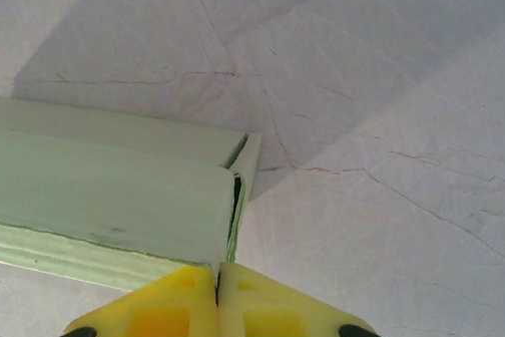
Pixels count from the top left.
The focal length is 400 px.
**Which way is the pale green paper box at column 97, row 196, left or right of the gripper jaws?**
Left.

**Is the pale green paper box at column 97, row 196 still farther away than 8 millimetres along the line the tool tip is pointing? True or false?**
True.

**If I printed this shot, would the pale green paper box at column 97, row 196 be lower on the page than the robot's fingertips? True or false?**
False.

